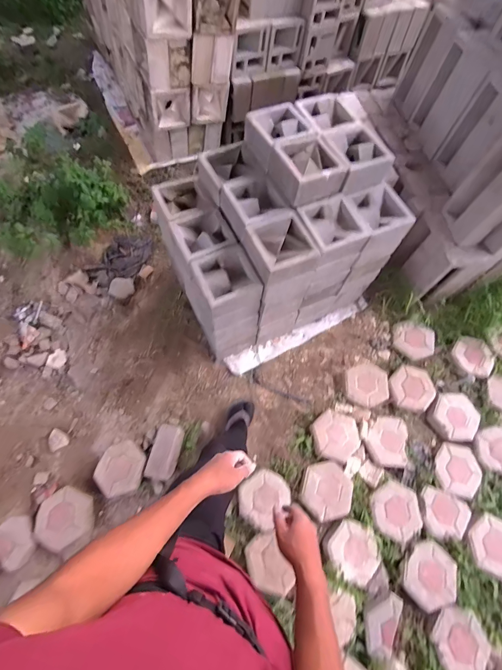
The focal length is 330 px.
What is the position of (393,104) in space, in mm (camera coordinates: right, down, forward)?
(781, -1259, 1793)

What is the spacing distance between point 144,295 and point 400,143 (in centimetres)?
153.7

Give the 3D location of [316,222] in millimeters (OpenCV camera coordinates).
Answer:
(231, -398, 1157)

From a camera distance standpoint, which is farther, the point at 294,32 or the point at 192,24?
the point at 294,32

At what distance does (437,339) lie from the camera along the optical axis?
160.3 cm

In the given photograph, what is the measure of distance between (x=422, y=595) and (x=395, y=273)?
1375mm

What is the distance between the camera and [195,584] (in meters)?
0.452

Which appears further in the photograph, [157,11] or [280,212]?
[157,11]

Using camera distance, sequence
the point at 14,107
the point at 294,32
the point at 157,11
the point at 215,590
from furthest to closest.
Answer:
1. the point at 14,107
2. the point at 294,32
3. the point at 157,11
4. the point at 215,590

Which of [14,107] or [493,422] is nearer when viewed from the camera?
[493,422]

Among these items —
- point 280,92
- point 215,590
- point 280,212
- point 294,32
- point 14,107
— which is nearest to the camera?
point 215,590

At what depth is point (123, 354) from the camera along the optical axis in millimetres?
1605

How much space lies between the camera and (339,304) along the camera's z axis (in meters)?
1.656

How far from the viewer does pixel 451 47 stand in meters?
1.420

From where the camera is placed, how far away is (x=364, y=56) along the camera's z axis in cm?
197.9

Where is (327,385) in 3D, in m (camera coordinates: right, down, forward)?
(0.358, 0.236, 1.537)

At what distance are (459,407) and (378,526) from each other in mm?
628

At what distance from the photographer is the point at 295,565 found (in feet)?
1.739

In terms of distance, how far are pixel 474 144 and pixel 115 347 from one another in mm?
1828

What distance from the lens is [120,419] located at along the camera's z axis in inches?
58.07

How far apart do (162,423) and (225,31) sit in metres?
1.814

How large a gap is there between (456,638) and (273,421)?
97.1 centimetres

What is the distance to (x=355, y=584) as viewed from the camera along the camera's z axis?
118.9 centimetres
